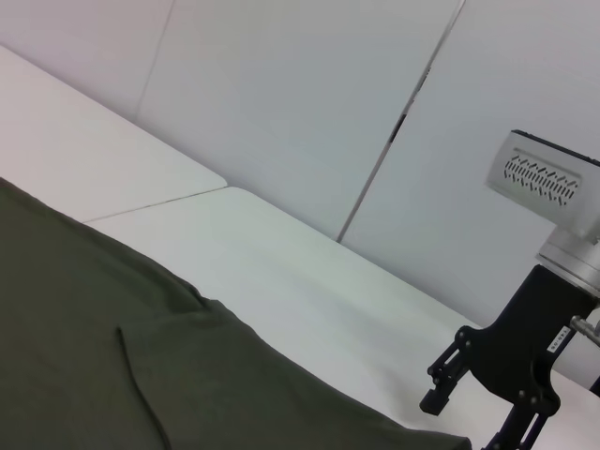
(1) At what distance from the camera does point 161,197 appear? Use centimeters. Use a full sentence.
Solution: The camera is separated from point 161,197 by 69.1 cm.
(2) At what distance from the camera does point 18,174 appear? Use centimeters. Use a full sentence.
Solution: The camera is separated from point 18,174 by 58.7 cm.
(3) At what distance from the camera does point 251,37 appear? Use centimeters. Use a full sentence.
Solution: The camera is separated from point 251,37 by 80.0 cm.
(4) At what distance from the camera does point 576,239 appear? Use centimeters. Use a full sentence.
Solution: The camera is separated from point 576,239 by 38.9 cm.
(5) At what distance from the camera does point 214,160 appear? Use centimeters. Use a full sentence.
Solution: The camera is separated from point 214,160 by 86.0 cm.
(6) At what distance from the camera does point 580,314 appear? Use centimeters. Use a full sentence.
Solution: The camera is separated from point 580,314 by 38.7 cm.
